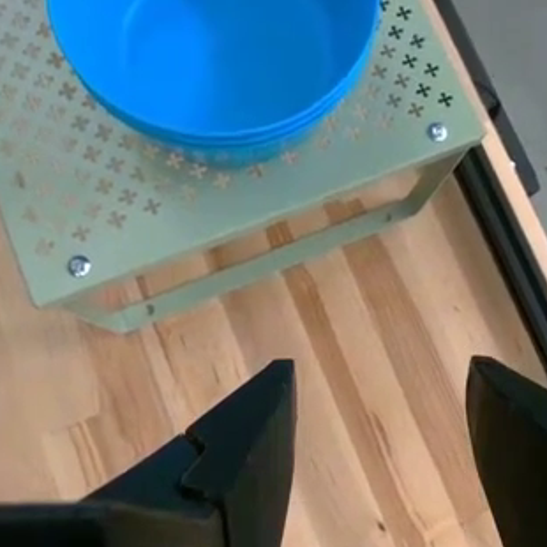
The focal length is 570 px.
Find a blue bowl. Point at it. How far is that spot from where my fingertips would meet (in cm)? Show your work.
Where the fingertips would meet: pixel (386, 380), depth ~ 10.9 cm
Blue bowl: pixel (214, 50), depth ~ 24.6 cm
Ahead = object depth - fingertip depth = 24.6 - 10.9 = 13.7 cm
Right of the fingertips ~ -6.1 cm
Down from the fingertips ~ -11.9 cm
Distance = sqrt(ahead**2 + right**2 + down**2) = sqrt(13.7**2 + (-6.1)**2 + (-11.9)**2) = 19.1 cm
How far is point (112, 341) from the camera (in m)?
0.369
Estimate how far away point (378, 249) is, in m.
0.398
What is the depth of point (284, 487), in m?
0.091
